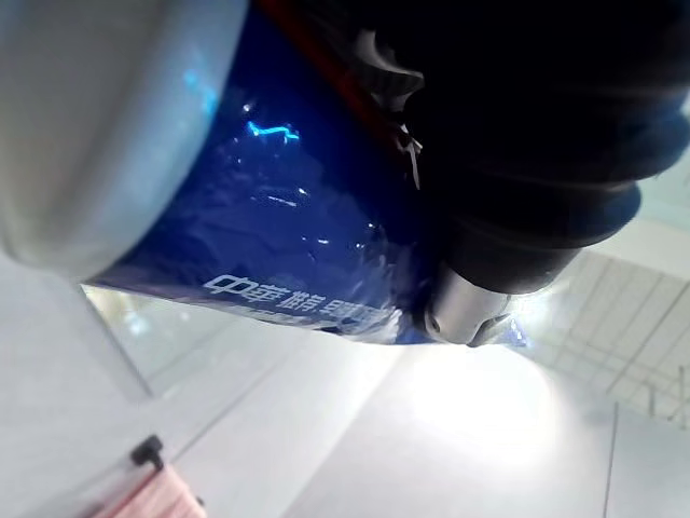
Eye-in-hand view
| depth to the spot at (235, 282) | 69 millimetres |
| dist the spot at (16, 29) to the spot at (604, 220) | 100 millimetres |
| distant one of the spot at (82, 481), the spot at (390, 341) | the spot at (82, 481) |
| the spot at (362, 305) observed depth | 84 millimetres |
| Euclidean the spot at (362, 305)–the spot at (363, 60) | 56 millimetres |
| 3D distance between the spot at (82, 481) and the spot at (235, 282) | 839 millimetres |
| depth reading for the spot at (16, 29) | 44 millimetres |
